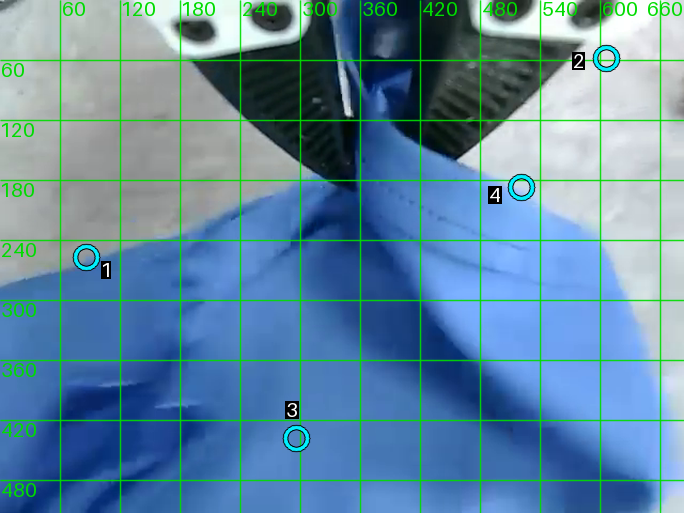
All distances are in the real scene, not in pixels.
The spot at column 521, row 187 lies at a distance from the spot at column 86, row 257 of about 17.5 cm.
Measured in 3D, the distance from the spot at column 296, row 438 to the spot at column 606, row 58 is 23.3 cm.
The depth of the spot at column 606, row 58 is 24.4 cm.
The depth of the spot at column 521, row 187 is 20.4 cm.
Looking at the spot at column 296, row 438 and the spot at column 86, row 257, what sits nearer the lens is the spot at column 296, row 438.
